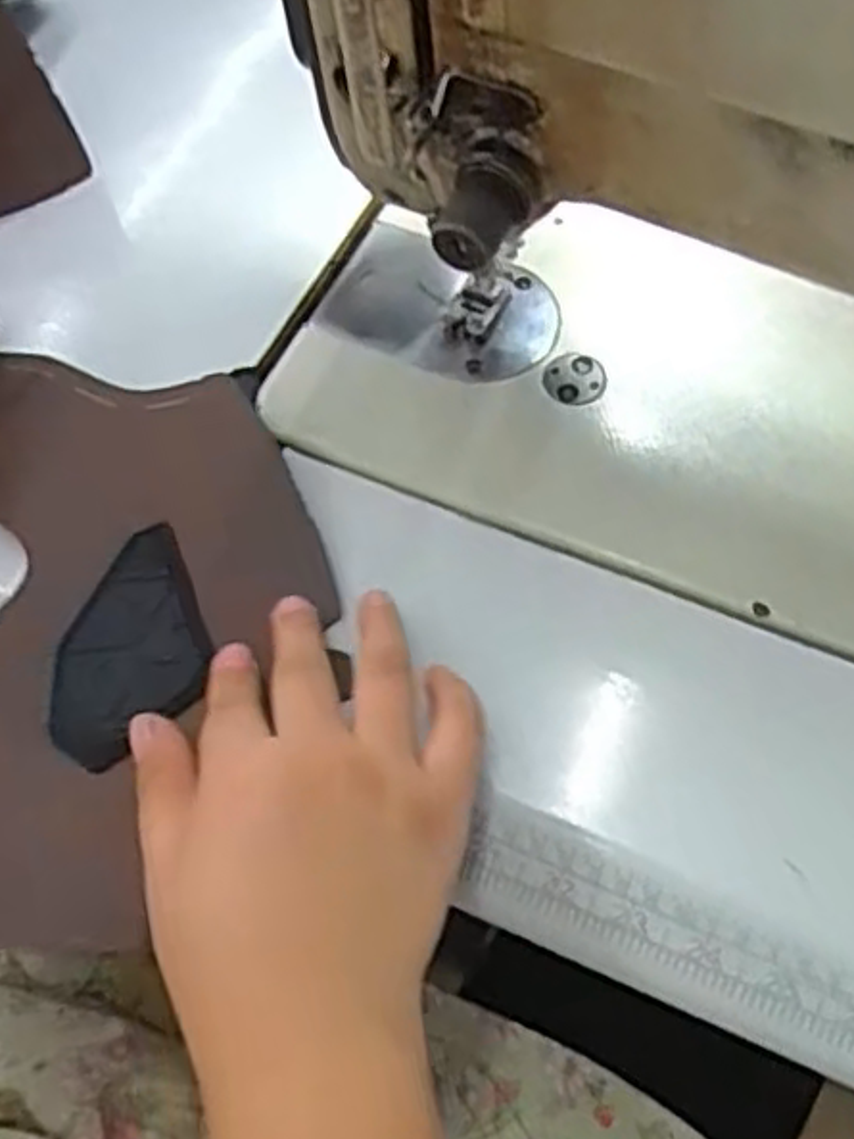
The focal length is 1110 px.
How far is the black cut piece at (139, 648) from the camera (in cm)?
38.6
